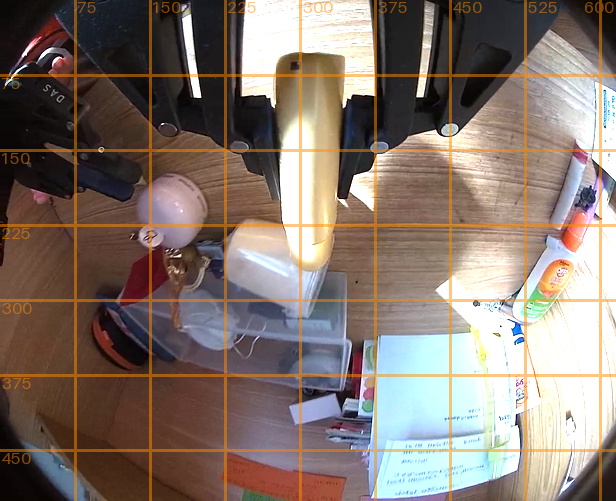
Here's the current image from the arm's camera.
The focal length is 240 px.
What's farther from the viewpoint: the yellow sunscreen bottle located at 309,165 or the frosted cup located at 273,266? frosted cup
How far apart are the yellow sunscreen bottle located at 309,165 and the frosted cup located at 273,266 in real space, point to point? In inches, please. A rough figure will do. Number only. 3
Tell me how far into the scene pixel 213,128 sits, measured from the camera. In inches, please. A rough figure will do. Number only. 3
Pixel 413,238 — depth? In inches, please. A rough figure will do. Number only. 7
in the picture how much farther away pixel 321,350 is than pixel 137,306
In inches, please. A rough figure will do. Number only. 5
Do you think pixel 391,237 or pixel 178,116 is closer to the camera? pixel 178,116
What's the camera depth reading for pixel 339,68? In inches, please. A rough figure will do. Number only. 3
